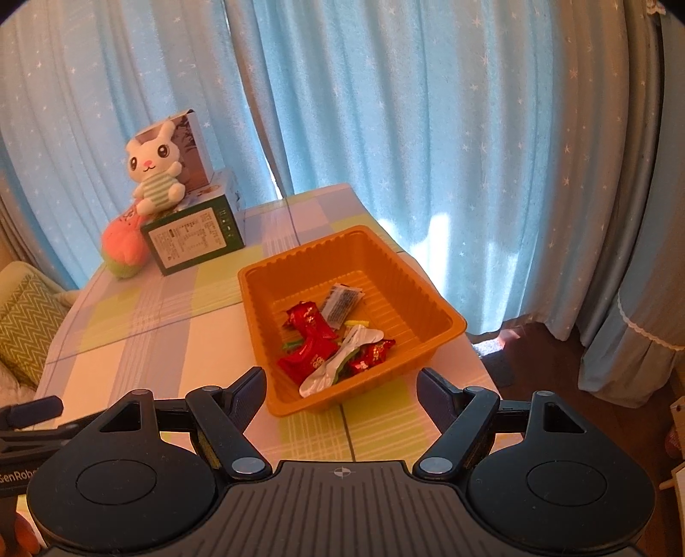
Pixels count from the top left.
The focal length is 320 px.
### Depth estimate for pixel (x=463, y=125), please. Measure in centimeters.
74.9cm.

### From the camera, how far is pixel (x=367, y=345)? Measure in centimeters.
37.0cm.

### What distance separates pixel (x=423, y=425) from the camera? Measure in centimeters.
30.3cm.

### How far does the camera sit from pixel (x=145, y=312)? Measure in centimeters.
54.4cm.

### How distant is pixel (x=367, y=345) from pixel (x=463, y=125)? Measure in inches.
28.2in.

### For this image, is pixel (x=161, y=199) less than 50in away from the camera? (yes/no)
Yes.

